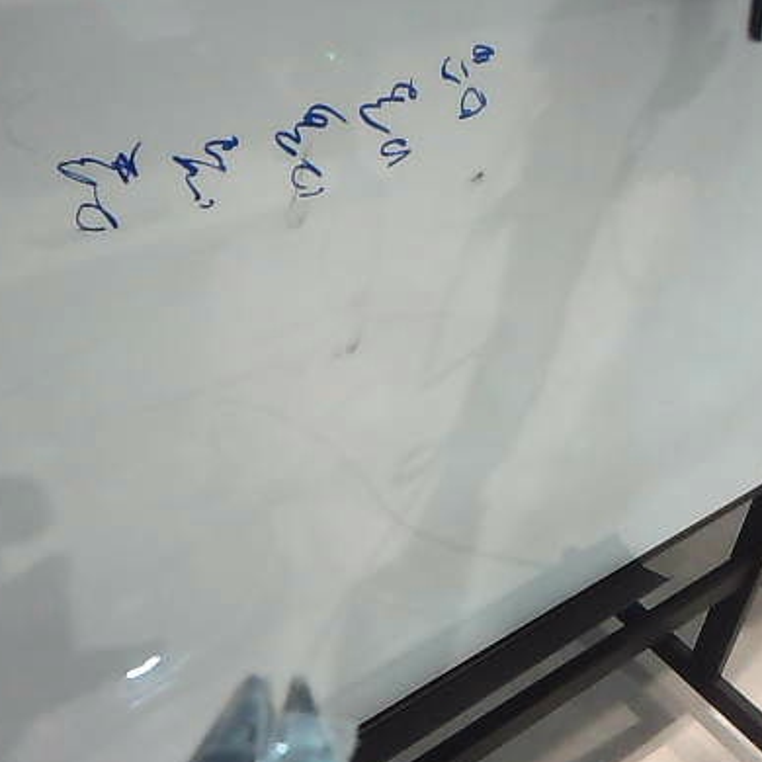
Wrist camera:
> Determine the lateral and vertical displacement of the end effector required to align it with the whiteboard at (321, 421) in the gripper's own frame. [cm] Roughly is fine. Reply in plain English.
Go 2 cm to the left and 21 cm down.
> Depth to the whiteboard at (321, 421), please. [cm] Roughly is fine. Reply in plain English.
About 52 cm.
